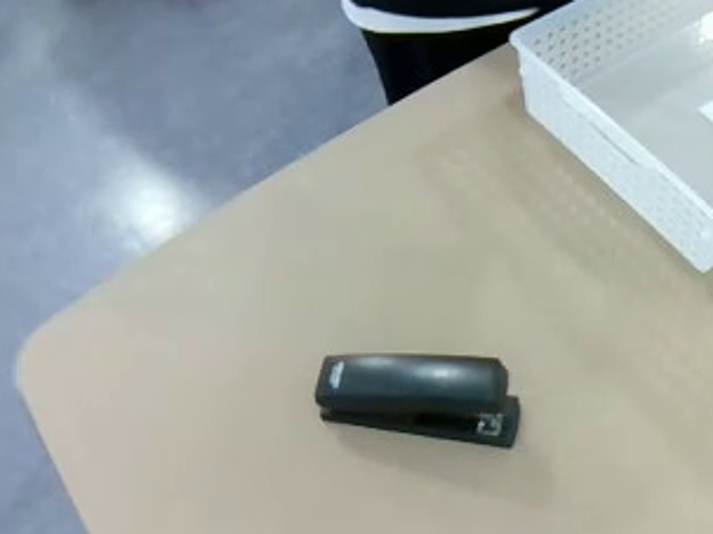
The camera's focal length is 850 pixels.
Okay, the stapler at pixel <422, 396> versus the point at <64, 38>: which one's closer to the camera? The stapler at pixel <422, 396>
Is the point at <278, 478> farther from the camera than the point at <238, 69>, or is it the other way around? The point at <238, 69>
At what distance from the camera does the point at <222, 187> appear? 74.4 inches
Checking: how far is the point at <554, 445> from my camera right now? 19.4 inches
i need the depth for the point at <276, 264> 23.5 inches
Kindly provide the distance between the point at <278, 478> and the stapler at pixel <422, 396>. 4.3 inches
